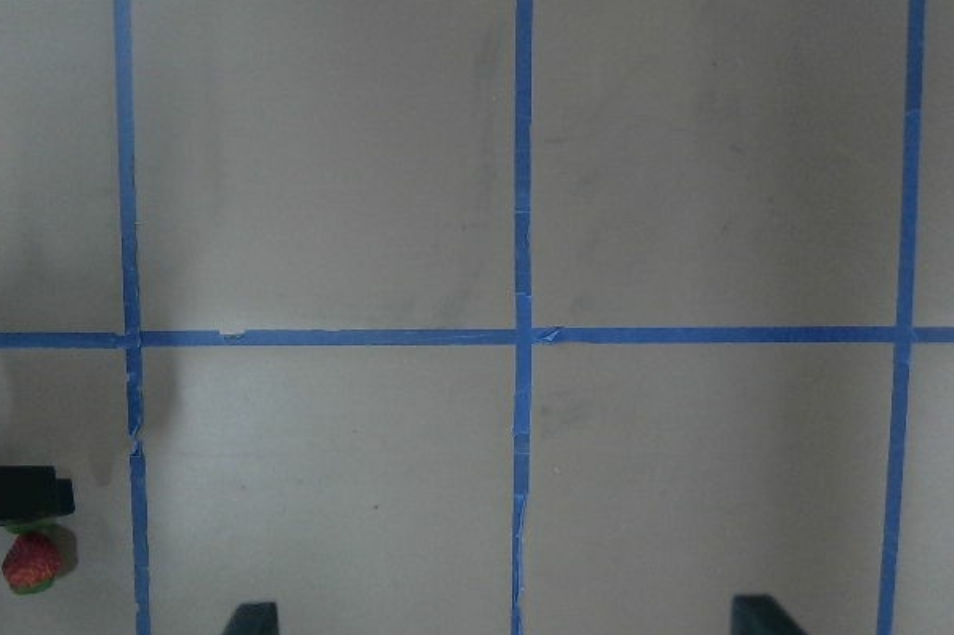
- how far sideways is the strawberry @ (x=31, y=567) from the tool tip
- Best guess: 26.6cm to the left.
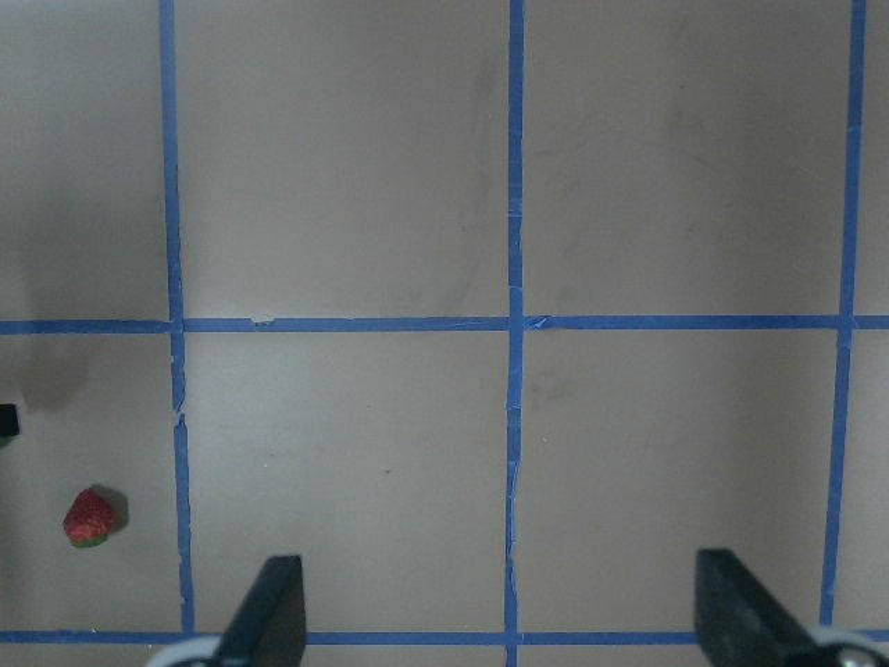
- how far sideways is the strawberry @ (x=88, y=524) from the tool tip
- Best guess: 26.6cm to the left.
